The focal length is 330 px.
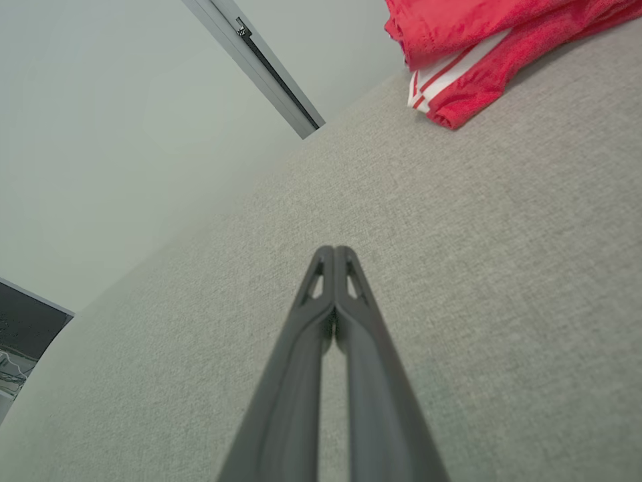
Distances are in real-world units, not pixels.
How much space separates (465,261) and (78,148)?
86.9cm

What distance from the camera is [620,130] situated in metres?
0.152

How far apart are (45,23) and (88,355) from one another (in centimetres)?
59.2

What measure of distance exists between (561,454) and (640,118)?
0.526 feet

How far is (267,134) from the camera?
73.1 centimetres

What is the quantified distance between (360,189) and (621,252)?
0.163 metres

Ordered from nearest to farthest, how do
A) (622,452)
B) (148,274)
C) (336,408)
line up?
1. (622,452)
2. (336,408)
3. (148,274)

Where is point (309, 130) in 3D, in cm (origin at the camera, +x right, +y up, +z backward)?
(-2.6, 24.7, -72.9)

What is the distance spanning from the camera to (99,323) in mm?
465

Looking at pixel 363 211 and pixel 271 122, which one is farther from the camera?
pixel 271 122

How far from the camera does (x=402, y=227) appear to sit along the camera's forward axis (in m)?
0.201

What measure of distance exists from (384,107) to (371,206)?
0.474ft

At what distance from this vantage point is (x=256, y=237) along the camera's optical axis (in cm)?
31.1

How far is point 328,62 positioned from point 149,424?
2.116 ft

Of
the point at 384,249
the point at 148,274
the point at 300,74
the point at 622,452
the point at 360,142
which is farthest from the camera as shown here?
the point at 300,74

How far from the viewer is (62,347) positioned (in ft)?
1.720

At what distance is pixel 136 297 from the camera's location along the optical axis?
43.0 cm

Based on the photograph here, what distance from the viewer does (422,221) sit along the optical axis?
0.194 m

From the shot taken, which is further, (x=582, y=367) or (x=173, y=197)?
(x=173, y=197)

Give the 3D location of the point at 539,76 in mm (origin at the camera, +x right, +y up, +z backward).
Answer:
(146, 110, -208)

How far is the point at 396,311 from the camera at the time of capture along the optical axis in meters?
0.171

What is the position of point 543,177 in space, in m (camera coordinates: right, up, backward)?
(0.115, 0.033, -0.163)
